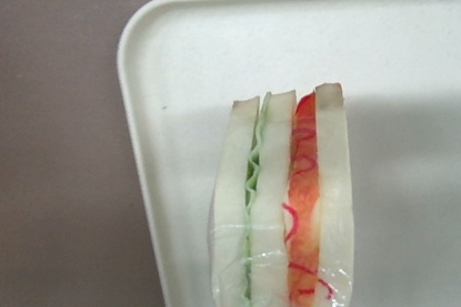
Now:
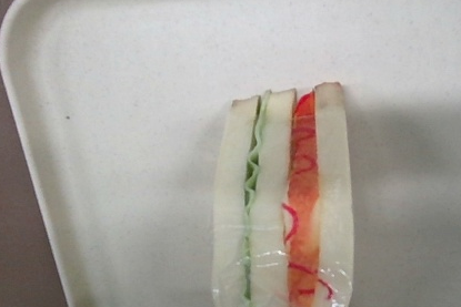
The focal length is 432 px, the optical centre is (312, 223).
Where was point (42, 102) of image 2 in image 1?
[145, 95]
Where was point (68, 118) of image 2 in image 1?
[165, 108]
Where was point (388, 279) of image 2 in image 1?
[422, 242]
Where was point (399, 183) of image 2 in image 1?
[434, 162]
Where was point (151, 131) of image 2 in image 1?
hidden
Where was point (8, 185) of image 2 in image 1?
[108, 165]
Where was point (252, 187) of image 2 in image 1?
moved
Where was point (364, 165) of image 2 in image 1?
[407, 147]
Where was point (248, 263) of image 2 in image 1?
moved
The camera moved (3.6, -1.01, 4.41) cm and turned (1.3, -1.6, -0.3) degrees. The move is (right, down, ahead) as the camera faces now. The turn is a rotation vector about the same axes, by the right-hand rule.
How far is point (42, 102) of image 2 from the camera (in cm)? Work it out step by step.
Same point in image 1: (145, 95)
Lens distortion: small
With the camera's turn undone = (145, 95) rotated by (-1.3, 1.6, 0.3) degrees = (160, 106)
Disparity in x = 160 - 42 = 118 px
Pixels from centre = 160 - 312 = -152 px
Depth = (focal length * move right - pixels from centre * move ahead) / disparity = (432 * 3.6 - (-152) * 4.41) / 118 = (1555.2 - (-670.32)) / 118 = 2225.52 / 118 = 18.9 cm
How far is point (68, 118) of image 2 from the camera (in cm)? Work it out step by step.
Same point in image 1: (165, 108)
Lens distortion: small
With the camera's turn undone = (165, 108) rotated by (-1.3, 1.6, 0.3) degrees = (180, 119)
Disparity in x = 180 - 68 = 112 px
Pixels from centre = 180 - 312 = -132 px
Depth = (focal length * move right - pixels from centre * move ahead) / disparity = (432 * 3.6 - (-132) * 4.41) / 112 = (1555.2 - (-582.12)) / 112 = 2137.32 / 112 = 19.1 cm
